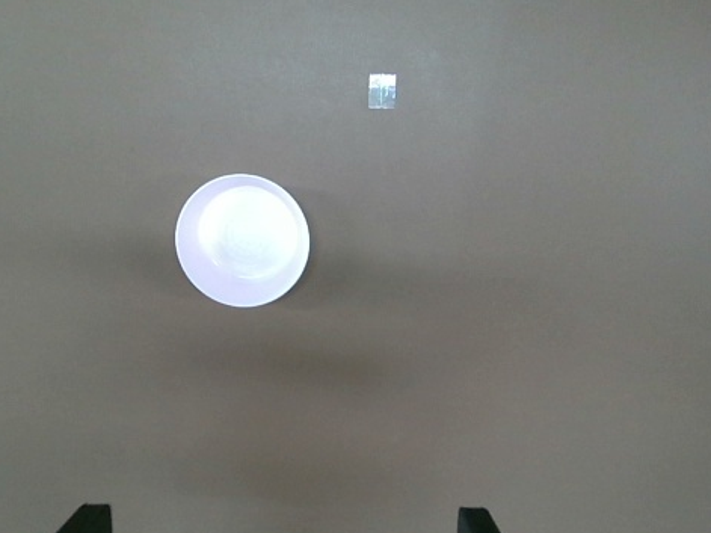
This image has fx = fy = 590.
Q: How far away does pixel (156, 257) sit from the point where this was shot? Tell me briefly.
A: It's about 56.4 centimeters away.
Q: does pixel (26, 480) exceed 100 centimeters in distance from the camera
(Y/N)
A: N
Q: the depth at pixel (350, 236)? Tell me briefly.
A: It's roughly 57.2 centimeters from the lens.
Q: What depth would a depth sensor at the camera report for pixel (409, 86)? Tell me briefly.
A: 54.8 centimeters or so.
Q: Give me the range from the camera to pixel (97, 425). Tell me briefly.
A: Approximately 59.4 centimeters.
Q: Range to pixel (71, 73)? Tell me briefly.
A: Close to 52.4 centimeters.
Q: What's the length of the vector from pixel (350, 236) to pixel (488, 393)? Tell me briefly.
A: Close to 22.1 centimeters.
